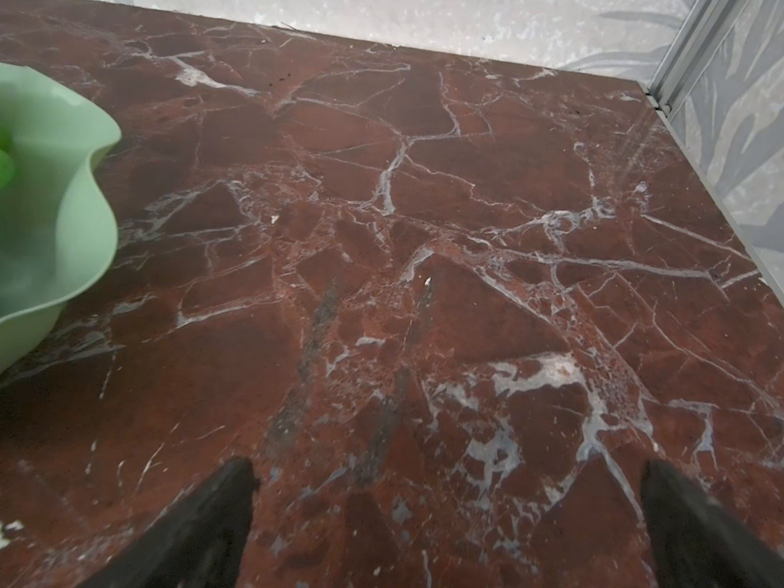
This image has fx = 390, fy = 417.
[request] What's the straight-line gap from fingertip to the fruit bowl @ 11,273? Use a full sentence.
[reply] Right now, the fruit bowl @ 11,273 is 22.7cm from the gripper tips.
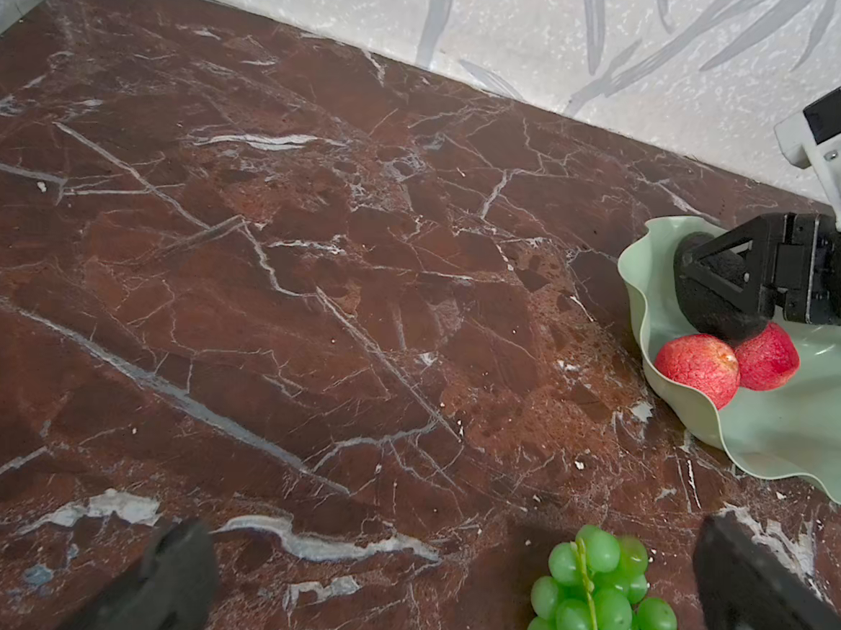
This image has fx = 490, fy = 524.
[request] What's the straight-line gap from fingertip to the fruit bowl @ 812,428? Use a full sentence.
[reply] Right now, the fruit bowl @ 812,428 is 41.5cm from the gripper tips.
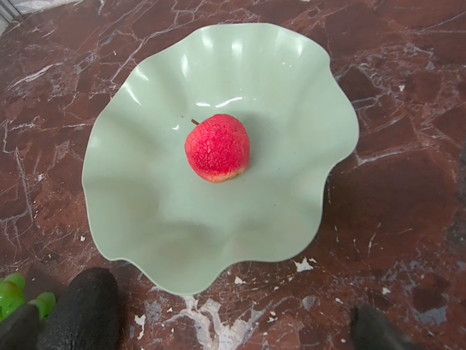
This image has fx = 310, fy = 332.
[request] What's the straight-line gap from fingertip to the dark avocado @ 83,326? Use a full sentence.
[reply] Right now, the dark avocado @ 83,326 is 16.8cm from the gripper tips.
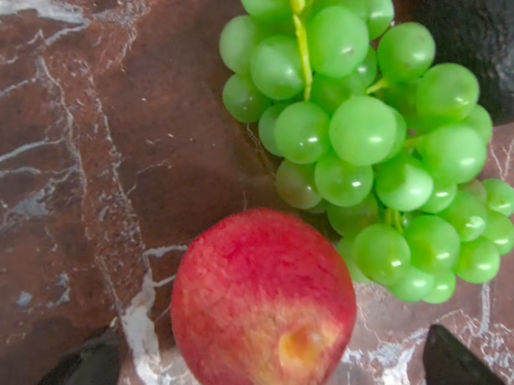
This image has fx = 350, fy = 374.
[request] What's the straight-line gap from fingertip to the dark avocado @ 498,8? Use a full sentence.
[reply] Right now, the dark avocado @ 498,8 is 13.2cm from the gripper tips.
